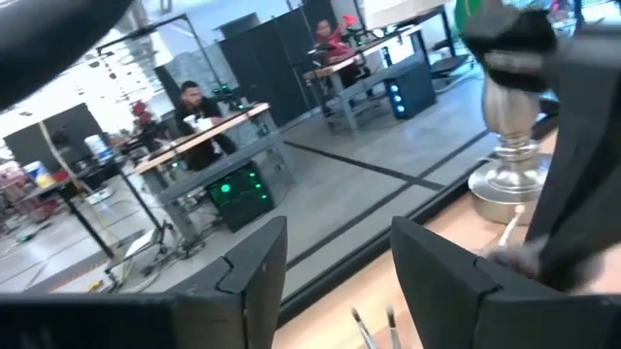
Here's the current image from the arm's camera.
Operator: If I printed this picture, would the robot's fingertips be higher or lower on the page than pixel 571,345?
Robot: Higher.
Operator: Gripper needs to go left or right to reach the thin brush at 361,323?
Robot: Right.
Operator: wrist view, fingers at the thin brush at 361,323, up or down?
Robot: Down.
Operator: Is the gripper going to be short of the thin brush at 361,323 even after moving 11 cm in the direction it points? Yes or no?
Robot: Yes.
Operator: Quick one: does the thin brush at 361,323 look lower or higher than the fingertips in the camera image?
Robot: Lower.
